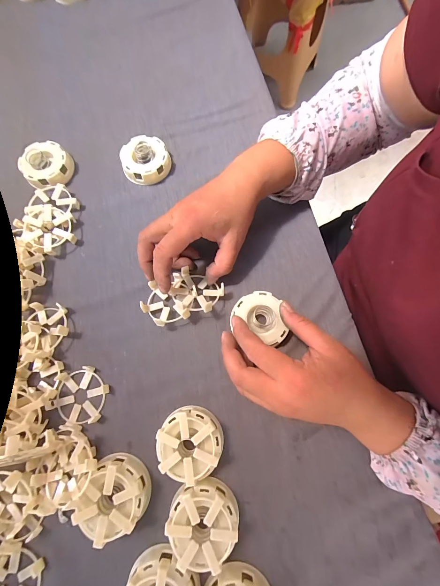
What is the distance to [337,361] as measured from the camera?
0.237 m

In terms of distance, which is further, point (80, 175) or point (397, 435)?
point (80, 175)

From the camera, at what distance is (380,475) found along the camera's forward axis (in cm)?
25.8

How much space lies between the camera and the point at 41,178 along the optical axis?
14.04 inches

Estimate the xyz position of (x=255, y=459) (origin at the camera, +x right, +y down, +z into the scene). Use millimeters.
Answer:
(37, 173, 274)

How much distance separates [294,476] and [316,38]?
150.6 cm

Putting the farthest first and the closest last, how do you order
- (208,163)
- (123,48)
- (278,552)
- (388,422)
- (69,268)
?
(123,48)
(208,163)
(69,268)
(278,552)
(388,422)

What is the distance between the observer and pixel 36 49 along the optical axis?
44.9 centimetres

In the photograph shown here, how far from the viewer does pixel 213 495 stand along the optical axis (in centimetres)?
24.9

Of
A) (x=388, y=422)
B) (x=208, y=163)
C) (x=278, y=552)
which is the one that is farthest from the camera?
(x=208, y=163)

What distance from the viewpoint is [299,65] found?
1.164 metres

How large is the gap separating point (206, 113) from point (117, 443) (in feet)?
1.497

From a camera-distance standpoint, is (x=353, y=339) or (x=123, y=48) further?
(x=123, y=48)

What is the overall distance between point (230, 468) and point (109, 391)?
153 millimetres

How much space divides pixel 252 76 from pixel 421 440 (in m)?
0.509

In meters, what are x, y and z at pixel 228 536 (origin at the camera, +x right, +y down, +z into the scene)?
(0.007, 0.215, 0.232)

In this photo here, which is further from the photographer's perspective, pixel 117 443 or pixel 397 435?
pixel 117 443

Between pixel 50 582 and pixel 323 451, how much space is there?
0.967ft

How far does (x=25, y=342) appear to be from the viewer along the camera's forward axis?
299mm

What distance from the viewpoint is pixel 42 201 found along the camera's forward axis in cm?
34.6

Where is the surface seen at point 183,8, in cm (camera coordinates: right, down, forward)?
(-6.5, -51.2, 47.4)

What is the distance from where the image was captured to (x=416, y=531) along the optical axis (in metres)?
0.254

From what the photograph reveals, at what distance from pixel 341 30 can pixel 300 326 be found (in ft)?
5.212
